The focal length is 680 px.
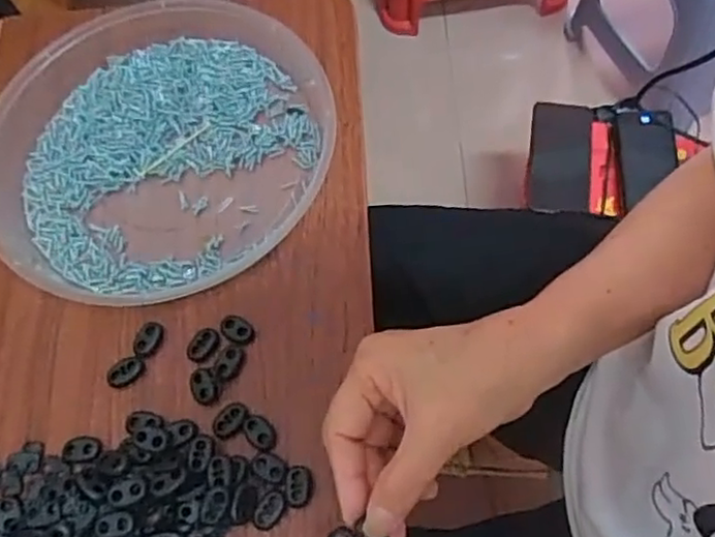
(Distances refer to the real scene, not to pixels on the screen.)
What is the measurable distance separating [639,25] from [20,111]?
993mm

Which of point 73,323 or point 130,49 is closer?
point 73,323

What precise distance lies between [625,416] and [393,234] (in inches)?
8.79

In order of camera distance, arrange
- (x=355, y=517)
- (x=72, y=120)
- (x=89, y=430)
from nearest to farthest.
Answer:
(x=355, y=517)
(x=89, y=430)
(x=72, y=120)

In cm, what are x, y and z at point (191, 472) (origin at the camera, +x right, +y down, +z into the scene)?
(-9.1, 11.3, 39.9)

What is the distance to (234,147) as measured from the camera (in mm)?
490

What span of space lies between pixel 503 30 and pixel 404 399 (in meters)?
1.03

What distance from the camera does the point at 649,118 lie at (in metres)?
0.80

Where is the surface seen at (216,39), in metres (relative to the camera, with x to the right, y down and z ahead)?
(-0.106, -0.174, 0.523)

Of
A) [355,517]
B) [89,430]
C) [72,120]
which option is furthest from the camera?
[72,120]

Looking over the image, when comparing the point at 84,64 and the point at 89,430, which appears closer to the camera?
the point at 89,430

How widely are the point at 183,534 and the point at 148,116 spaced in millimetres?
284

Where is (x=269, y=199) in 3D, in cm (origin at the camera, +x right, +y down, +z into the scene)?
(-5.9, -4.8, 47.6)

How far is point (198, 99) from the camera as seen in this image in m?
0.51

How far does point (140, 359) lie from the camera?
43.9 centimetres

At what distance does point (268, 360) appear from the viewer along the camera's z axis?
0.43 meters

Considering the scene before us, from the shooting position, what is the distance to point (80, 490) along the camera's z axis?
1.307ft

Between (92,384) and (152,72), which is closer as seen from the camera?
(92,384)

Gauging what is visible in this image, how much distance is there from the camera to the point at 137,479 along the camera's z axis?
399 millimetres

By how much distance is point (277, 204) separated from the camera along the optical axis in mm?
475

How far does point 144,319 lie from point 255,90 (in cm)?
18.3

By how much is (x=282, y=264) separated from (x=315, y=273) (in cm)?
2.4

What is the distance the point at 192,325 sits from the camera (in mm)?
442
